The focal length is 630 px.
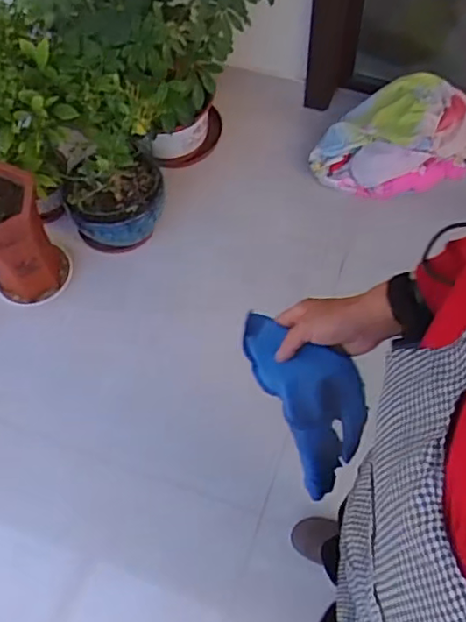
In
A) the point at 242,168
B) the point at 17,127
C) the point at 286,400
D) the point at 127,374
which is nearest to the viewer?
the point at 286,400

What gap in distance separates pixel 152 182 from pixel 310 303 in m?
1.095

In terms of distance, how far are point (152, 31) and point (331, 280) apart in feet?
2.747

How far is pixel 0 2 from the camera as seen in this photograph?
1.654 metres

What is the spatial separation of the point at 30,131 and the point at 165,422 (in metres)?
0.789

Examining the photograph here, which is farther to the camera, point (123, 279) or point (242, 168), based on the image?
point (242, 168)

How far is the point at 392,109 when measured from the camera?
6.009 ft

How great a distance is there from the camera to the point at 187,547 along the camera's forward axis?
150.7 centimetres

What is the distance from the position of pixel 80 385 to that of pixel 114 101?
72.1 centimetres

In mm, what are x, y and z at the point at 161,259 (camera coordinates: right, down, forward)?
(-196, -141, 1748)

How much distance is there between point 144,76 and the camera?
149.8 cm

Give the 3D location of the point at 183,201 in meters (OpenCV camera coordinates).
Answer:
(-0.156, -0.346, 1.991)

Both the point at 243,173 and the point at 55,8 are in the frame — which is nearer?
the point at 55,8

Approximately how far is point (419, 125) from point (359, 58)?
429mm

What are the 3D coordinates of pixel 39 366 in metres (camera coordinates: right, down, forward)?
(-0.508, 0.146, 1.683)

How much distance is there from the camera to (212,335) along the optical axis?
5.635 feet

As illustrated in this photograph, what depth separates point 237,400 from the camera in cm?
165.2

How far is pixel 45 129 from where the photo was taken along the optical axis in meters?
1.521

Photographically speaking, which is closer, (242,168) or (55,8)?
(55,8)

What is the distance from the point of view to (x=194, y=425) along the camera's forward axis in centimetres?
162.7

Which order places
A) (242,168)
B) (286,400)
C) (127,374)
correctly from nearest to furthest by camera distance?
(286,400) < (127,374) < (242,168)

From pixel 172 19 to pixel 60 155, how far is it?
0.428 metres

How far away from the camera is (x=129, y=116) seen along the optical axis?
1397 mm
